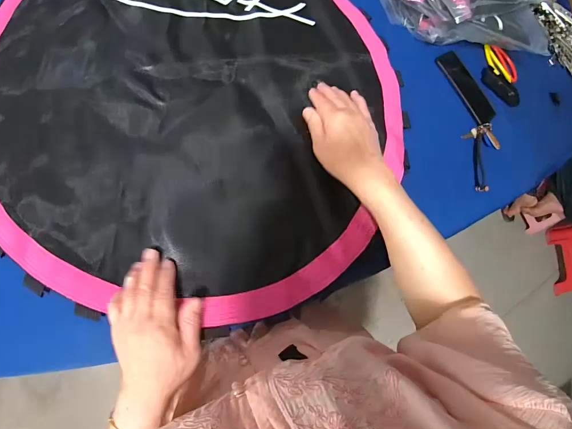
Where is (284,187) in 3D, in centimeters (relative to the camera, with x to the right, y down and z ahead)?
(-0.2, -3.6, 47.5)

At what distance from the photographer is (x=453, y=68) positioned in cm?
66.6

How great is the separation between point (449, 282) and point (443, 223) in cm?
19.6

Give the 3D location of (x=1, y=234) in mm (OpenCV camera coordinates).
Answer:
(-359, 38, 341)

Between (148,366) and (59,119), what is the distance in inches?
13.60

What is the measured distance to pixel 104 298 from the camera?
362 millimetres

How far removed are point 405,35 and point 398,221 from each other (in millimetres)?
437

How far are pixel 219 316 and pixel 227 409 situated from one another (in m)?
0.150

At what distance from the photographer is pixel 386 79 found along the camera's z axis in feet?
1.835

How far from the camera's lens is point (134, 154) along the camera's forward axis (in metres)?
0.419

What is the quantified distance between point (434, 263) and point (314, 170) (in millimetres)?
208

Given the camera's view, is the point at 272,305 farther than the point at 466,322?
Yes

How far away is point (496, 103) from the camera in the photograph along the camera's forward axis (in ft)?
2.115

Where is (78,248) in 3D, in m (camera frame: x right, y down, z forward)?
(-0.249, 0.048, 0.373)

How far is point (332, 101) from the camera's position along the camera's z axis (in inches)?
18.20

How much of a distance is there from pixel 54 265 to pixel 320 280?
33.3 centimetres

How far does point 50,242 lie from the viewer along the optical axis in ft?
1.194

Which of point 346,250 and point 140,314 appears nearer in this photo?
point 140,314

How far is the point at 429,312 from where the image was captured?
1.322ft

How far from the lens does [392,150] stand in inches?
20.03
